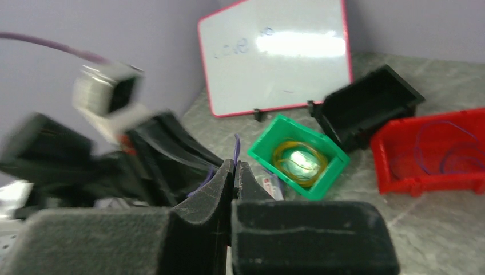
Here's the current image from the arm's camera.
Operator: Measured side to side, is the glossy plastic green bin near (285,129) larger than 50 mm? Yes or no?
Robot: yes
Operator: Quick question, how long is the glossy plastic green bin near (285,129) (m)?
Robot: About 0.184 m.
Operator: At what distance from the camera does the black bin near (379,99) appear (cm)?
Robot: Approximately 57.1 cm.
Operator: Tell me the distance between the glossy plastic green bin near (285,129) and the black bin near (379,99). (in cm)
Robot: Approximately 22.6 cm.
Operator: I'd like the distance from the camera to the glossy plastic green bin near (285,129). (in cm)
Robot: Approximately 59.1 cm.
